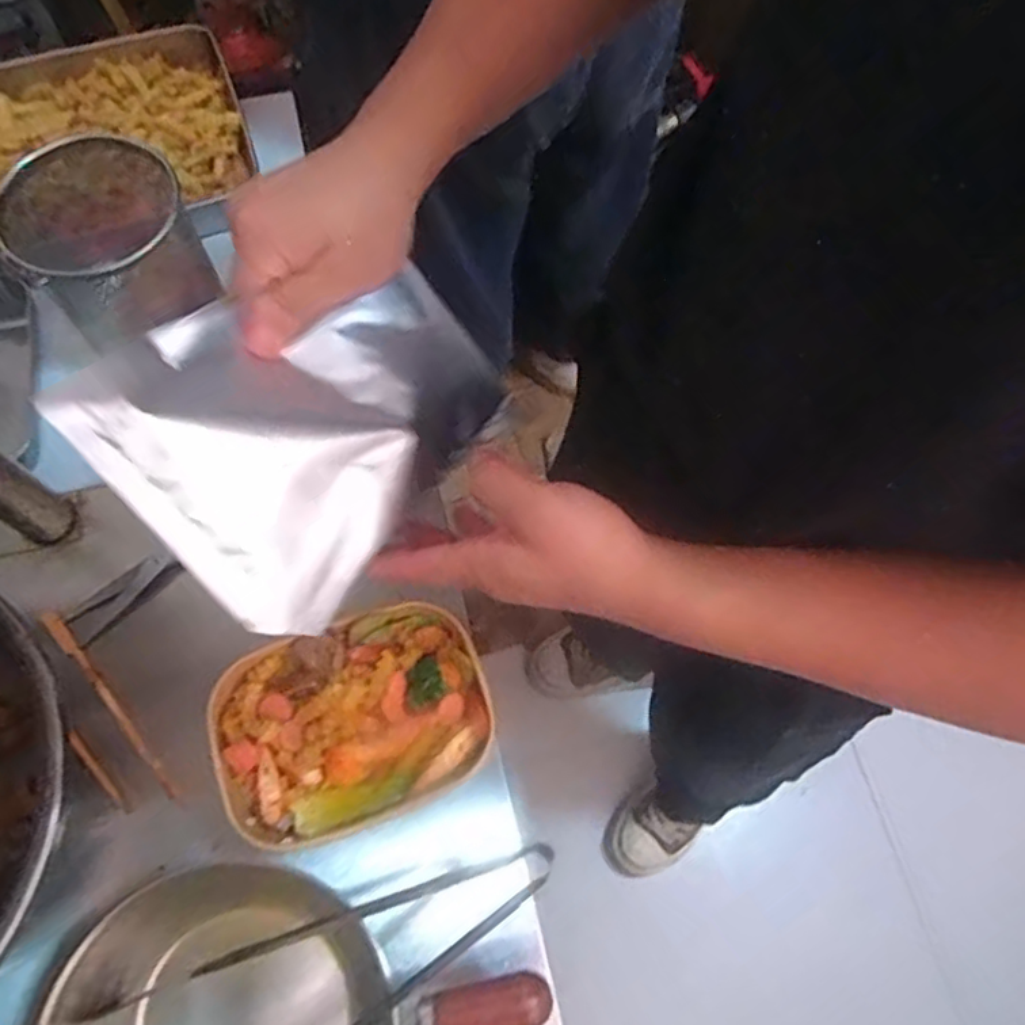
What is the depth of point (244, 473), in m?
0.37
